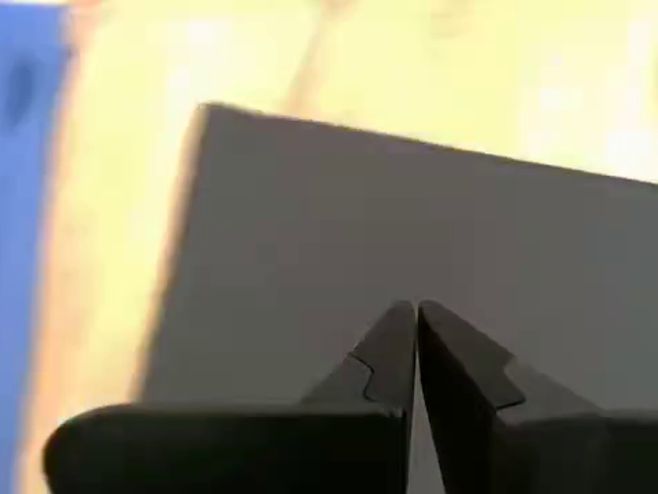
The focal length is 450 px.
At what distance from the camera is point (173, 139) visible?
0.732 feet

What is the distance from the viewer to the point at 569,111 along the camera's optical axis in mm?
239

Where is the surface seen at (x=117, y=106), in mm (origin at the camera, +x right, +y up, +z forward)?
(-103, 69, 226)

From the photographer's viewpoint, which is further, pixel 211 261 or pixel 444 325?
pixel 211 261

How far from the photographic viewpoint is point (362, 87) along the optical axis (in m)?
0.236

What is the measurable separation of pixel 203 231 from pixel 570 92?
0.213m

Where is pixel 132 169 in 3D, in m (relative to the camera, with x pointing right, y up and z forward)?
(-0.092, 0.036, 0.218)

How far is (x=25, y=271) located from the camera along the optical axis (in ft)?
0.677

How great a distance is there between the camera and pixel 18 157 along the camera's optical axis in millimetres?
215

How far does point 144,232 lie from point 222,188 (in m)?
0.041

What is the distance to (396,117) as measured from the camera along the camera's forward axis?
23.4 centimetres

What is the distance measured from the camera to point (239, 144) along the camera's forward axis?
22.3cm

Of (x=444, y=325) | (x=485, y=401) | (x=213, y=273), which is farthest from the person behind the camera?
(x=213, y=273)

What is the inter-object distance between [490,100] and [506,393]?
0.701 feet

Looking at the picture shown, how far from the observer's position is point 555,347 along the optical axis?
0.211 m

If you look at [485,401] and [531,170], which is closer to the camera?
[485,401]

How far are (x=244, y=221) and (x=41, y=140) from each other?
0.101 meters

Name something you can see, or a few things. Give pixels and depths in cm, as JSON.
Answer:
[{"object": "dark sheet", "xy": [502, 261], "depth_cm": 21.8}]
